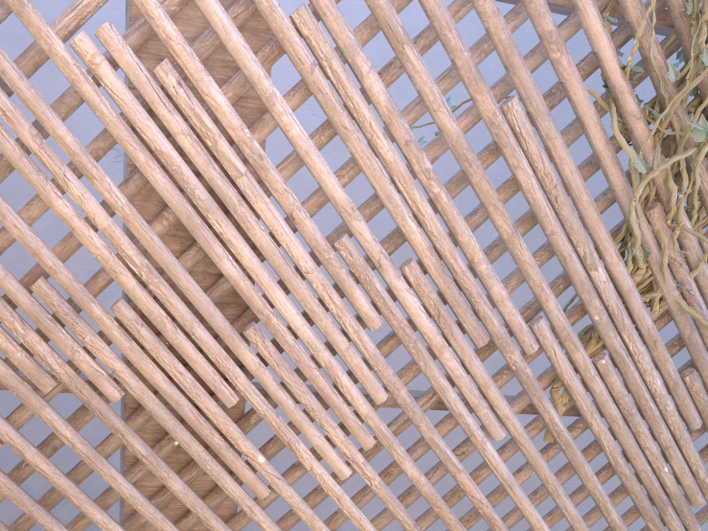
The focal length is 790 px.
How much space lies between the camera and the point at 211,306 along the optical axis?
1529 millimetres

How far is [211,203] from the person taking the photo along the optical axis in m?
1.51

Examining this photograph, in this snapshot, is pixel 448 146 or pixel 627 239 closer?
pixel 448 146

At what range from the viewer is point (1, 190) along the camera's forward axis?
2873mm

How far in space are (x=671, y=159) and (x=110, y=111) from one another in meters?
1.04

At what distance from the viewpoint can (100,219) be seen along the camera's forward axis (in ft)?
4.77

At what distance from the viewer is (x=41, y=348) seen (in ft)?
4.71

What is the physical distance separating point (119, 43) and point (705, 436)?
9.91 feet

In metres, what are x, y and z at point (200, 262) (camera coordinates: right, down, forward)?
(-0.29, -0.01, 1.60)

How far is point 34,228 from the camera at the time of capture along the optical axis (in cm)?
290

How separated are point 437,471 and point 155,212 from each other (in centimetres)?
81

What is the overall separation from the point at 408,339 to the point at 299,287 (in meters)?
0.25

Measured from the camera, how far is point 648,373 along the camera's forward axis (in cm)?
184

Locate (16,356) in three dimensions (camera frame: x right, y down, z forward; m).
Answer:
(-0.60, 0.15, 1.42)

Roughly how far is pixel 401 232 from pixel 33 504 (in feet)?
2.92

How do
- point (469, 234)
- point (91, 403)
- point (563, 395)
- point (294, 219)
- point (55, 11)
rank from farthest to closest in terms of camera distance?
point (55, 11), point (563, 395), point (469, 234), point (294, 219), point (91, 403)

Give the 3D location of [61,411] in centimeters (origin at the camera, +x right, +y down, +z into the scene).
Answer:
(-111, 52, 296)

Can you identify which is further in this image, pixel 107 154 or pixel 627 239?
pixel 107 154

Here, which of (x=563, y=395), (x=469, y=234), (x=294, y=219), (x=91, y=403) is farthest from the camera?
(x=563, y=395)

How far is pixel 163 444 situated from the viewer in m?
1.58

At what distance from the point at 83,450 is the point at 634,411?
4.00 ft

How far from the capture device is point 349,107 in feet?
5.19

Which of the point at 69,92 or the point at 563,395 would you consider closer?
the point at 69,92
